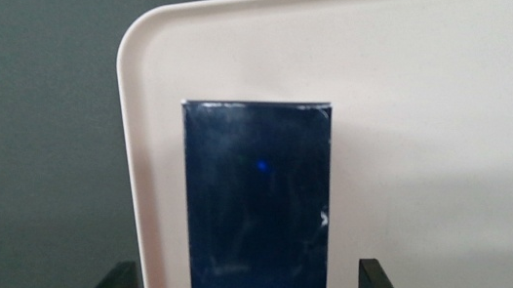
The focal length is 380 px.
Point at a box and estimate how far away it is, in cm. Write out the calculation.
Location: (256, 212)
Endpoints: (188, 234), (327, 234)
Apparent size = 327 - 188 = 139 px
True size: about 5.5 cm
Depth = focal length * true size / apparent size = 380 * 5.5 / 139 = 15.0 cm
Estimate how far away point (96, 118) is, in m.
0.210
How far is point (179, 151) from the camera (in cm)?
21.0
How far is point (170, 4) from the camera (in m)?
0.205
